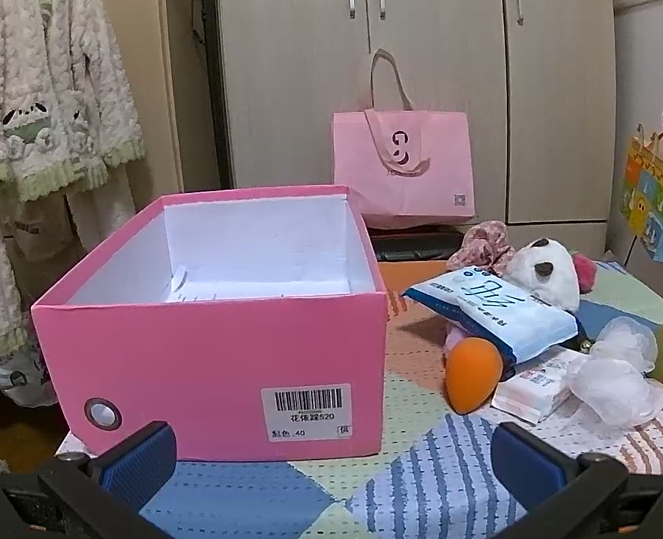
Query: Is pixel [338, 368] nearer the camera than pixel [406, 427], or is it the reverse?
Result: Pixel [338, 368].
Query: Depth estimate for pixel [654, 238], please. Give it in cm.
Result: 89.8 cm.
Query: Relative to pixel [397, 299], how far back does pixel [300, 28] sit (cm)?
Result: 56.7 cm.
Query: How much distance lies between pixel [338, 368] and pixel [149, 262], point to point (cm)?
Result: 27.7 cm.
